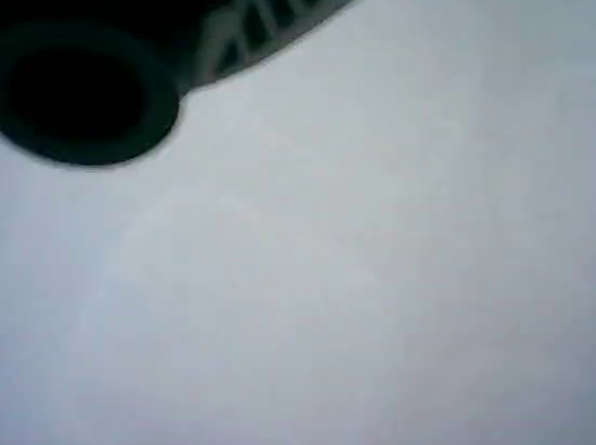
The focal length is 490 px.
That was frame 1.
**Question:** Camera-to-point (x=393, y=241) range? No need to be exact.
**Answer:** about 23 cm

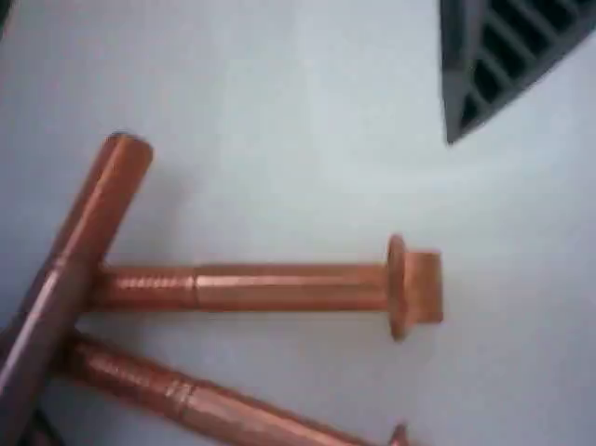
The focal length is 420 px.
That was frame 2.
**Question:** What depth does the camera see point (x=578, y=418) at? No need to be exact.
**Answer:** about 19 cm

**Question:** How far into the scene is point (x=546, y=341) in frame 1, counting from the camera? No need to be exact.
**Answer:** about 23 cm

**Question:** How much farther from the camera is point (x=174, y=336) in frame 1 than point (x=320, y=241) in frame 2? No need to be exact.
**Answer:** 5 cm

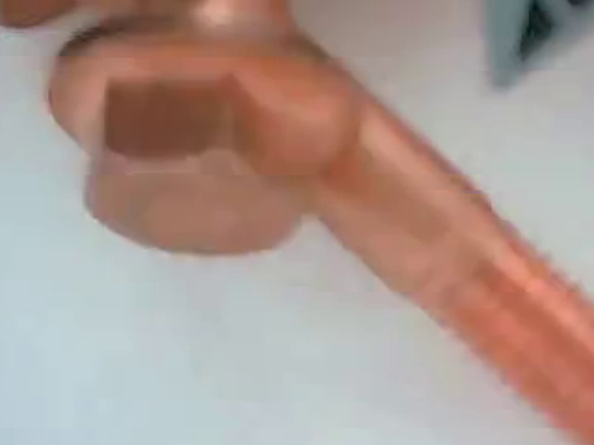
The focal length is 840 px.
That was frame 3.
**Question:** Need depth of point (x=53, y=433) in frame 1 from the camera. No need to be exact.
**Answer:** about 26 cm

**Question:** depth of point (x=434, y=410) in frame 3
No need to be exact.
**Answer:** about 15 cm

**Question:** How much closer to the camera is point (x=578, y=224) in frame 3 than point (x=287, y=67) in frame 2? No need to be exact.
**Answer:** 4 cm

